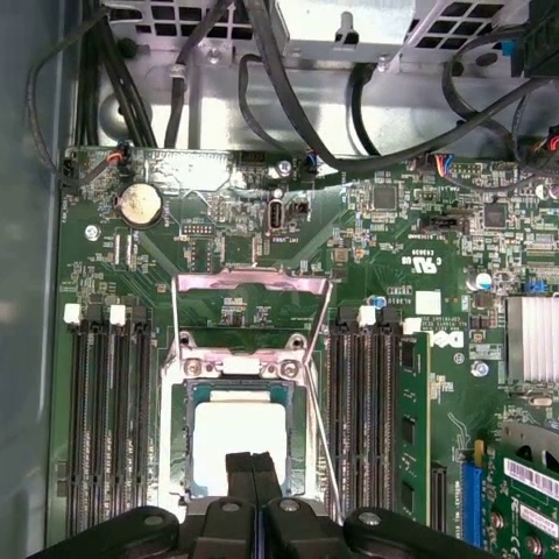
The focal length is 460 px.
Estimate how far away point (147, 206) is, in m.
0.224
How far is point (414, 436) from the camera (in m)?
0.205
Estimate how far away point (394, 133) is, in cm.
25.1
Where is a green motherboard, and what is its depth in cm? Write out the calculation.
Position in the image: (304, 315)
Opposite edges: (54, 345), (515, 357)
Size in pixels = √((515 − 54)² + (357 − 345)²) = 461 px
True size ≈ 22.7 cm
Depth = focal length × true size ÷ size in pixels = 460 × 22.7 ÷ 461 = 22.7 cm
